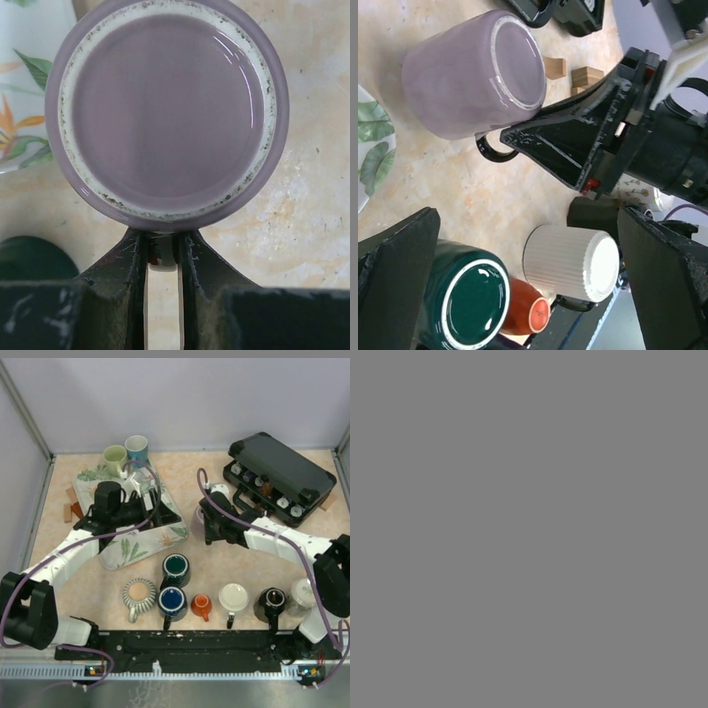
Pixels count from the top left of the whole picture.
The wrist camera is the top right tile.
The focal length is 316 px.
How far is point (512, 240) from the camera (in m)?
0.400
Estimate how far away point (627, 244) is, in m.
0.135
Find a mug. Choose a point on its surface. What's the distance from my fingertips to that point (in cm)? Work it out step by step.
Where the fingertips would meet: pixel (527, 216), depth ~ 14.9 cm
Mug: pixel (467, 76), depth ~ 21.6 cm
Ahead = object depth - fingertip depth = 21.6 - 14.9 = 6.7 cm
Right of the fingertips ~ -4.1 cm
Down from the fingertips ~ -8.7 cm
Total distance = sqrt(ahead**2 + right**2 + down**2) = sqrt(6.7**2 + (-4.1)**2 + (-8.7)**2) = 11.7 cm
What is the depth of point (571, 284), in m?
0.367
